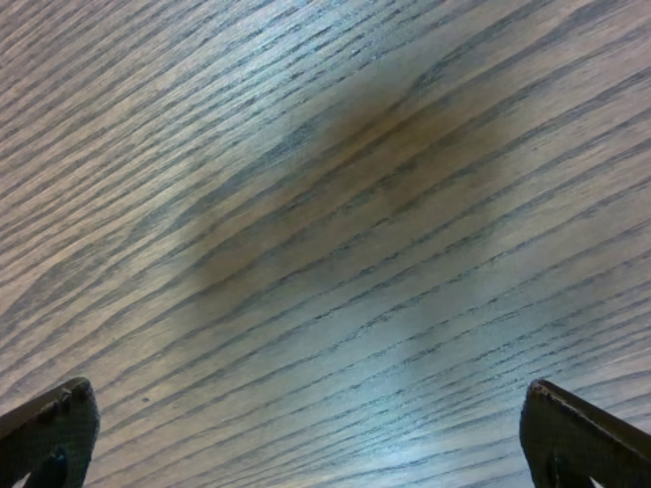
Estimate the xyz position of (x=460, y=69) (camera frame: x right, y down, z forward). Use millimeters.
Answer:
(38, -49, 126)

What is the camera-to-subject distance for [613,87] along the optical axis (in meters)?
0.124

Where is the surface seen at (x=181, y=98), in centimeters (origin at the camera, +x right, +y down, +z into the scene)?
(-4.5, -4.5, 13.4)

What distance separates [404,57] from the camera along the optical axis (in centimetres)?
12.6

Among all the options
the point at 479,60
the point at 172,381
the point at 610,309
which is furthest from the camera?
the point at 172,381

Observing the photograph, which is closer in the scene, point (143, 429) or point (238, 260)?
point (238, 260)

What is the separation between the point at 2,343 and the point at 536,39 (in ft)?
0.709

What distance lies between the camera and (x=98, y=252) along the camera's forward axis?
6.03 inches

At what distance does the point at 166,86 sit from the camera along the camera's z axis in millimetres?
134

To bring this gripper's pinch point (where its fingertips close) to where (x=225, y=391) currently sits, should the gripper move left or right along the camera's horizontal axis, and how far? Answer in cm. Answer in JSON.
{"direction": "left", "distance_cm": 3.4}

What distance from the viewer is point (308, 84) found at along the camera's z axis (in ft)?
0.427

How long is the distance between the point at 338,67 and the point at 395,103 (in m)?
0.020

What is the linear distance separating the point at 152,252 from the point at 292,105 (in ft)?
0.231

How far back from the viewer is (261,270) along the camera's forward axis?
15.0 centimetres

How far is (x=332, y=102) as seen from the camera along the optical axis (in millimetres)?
131

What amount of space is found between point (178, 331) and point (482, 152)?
0.121 metres

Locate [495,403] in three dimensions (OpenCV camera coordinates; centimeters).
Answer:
(6.1, 5.7, 15.9)

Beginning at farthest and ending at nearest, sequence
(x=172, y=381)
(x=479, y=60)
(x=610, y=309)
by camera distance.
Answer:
(x=172, y=381)
(x=610, y=309)
(x=479, y=60)

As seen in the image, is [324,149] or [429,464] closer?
[324,149]

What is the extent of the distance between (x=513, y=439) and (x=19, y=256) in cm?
19.4

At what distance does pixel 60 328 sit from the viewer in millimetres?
165

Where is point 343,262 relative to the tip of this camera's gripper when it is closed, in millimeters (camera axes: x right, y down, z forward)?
(10, -28, 52)

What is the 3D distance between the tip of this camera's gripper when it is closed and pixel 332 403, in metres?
0.075

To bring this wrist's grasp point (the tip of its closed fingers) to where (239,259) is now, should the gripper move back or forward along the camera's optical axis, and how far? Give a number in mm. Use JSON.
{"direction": "forward", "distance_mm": 55}

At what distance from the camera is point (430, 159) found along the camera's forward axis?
134 mm

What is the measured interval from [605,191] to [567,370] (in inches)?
2.44
